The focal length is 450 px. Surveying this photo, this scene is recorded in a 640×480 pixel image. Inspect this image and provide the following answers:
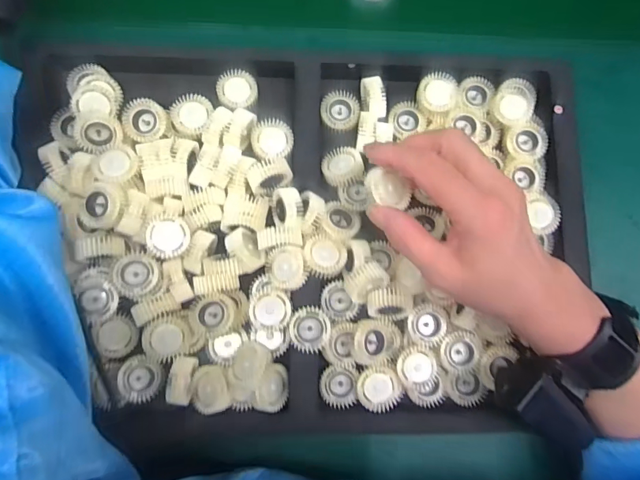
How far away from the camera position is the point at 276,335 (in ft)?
1.102

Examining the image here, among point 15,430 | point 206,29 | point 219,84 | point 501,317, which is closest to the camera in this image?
point 15,430

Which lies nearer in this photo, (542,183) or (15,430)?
(15,430)

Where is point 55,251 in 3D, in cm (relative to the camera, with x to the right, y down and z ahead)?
(-14.3, 0.6, 24.7)

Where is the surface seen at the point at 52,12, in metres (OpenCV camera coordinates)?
(-0.273, -0.232, 0.467)

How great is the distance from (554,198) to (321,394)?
0.774ft

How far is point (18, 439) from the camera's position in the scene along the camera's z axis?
176mm

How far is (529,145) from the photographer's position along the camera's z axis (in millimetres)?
352

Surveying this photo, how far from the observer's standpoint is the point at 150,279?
0.316m

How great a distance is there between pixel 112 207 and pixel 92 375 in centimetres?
11.0

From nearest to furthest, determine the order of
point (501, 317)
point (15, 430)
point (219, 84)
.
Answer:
1. point (15, 430)
2. point (501, 317)
3. point (219, 84)

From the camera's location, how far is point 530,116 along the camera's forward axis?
35.2 centimetres

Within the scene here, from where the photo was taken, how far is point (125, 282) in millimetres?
316

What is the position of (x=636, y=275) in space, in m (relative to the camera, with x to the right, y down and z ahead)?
(0.280, 0.032, 0.383)

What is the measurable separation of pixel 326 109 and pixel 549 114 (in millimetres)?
183

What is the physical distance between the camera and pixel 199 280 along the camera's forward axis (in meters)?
0.328

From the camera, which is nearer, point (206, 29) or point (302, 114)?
point (302, 114)

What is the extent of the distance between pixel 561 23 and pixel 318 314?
555 millimetres

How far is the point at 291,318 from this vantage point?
0.314 metres

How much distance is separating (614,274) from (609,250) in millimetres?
23

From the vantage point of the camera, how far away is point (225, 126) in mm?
338

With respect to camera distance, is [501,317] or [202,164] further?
[202,164]

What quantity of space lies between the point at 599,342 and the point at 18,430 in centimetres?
29.9
